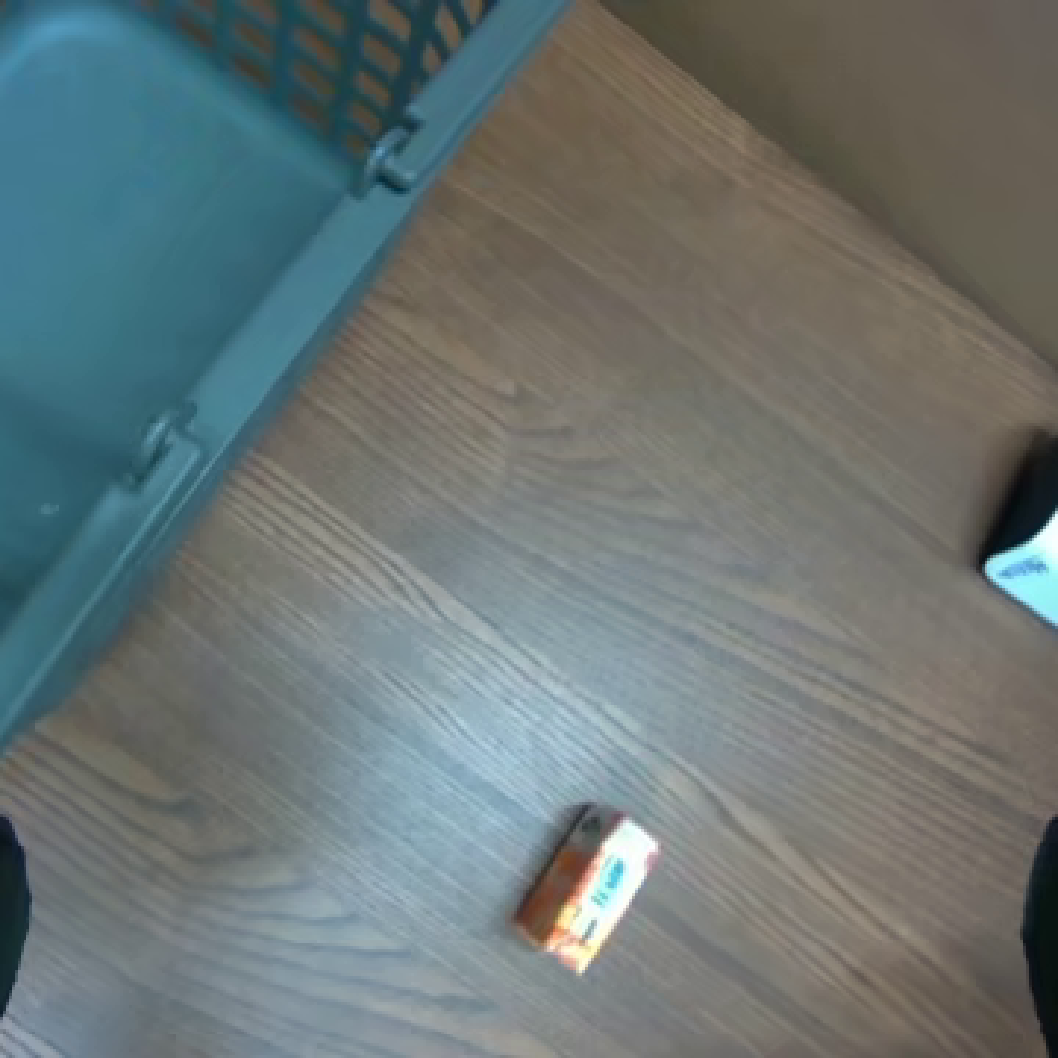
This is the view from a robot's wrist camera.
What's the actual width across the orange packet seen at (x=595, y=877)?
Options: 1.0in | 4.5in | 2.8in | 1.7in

1.7in

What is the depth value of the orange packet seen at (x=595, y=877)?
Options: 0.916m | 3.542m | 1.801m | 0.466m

0.466m

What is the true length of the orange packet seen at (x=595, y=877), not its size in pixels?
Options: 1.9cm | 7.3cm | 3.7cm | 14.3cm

7.3cm

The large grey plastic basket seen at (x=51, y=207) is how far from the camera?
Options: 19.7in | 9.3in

19.7in

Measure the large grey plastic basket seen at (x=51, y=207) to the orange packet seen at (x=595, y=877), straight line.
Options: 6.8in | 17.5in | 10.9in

17.5in

